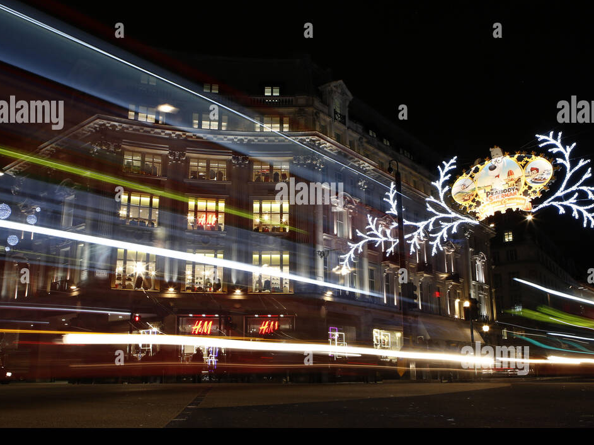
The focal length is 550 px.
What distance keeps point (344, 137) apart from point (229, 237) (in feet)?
40.0

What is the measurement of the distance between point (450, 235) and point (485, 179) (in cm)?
3632

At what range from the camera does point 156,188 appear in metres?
35.6

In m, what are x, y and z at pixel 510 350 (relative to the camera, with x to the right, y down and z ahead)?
(22.62, 13.61, 57.21)

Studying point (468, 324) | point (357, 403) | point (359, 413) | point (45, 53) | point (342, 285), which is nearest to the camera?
point (359, 413)

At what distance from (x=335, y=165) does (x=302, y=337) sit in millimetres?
12890

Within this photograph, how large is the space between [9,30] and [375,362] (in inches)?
1170

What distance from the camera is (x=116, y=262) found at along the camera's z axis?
3379cm

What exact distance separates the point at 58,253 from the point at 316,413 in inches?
1364

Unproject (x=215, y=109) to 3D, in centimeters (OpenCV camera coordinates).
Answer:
(-555, -770, 3719)

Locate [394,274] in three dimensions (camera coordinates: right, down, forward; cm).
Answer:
(806, 426, 4478)

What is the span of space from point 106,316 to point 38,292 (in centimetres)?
667

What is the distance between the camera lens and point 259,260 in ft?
121

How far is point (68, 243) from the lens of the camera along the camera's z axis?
3594 centimetres

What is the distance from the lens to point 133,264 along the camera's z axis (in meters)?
33.9

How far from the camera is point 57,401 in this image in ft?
29.6

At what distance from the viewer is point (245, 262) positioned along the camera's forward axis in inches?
1425

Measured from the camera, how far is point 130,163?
35.5 metres

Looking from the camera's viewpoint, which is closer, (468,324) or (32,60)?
(32,60)

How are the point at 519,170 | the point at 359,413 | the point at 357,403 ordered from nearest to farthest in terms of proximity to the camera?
the point at 359,413 → the point at 357,403 → the point at 519,170

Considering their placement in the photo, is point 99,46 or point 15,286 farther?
point 15,286

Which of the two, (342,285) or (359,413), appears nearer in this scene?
(359,413)

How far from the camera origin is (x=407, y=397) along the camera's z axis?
8828mm
